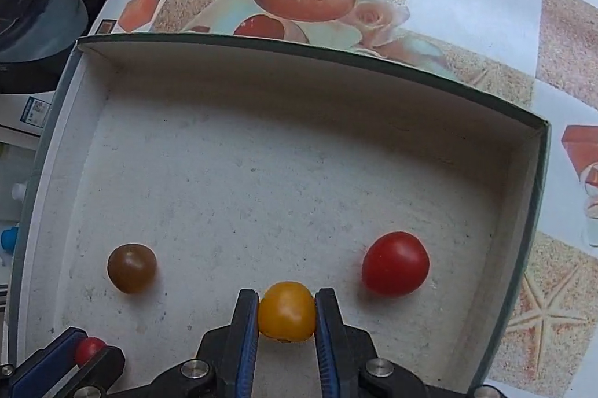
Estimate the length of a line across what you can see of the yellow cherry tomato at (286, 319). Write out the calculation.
Actual span ≈ 2.0 cm
Endpoints: (286, 282), (286, 341)
Span in the image = 341 − 282 = 59 px
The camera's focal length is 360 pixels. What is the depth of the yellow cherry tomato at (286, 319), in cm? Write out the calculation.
Distance = focal length × actual span / span in the image = 360 × 2.0 / 59 = 12.2 cm
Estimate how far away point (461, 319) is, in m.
0.121
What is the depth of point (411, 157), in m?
0.131
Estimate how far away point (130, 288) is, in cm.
14.2
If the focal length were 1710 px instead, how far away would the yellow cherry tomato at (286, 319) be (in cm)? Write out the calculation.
Distance = focal length × actual span / span in the image = 1710 × 2.0 / 59 = 58.0 cm
